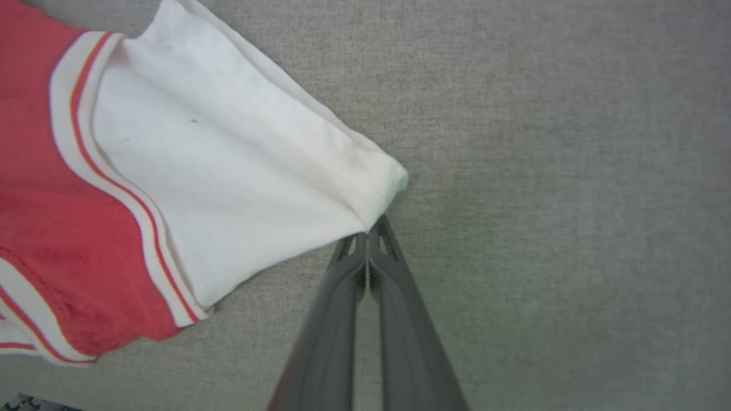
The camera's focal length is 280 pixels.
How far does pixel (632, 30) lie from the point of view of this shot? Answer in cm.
~11.6cm
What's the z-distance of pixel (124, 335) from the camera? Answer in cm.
~12.8cm
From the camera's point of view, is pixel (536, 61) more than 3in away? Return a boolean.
true
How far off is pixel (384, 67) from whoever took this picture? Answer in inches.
~4.9in
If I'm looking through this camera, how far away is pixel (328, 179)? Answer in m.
~0.119m
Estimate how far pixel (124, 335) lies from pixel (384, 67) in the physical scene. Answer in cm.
~17.6cm
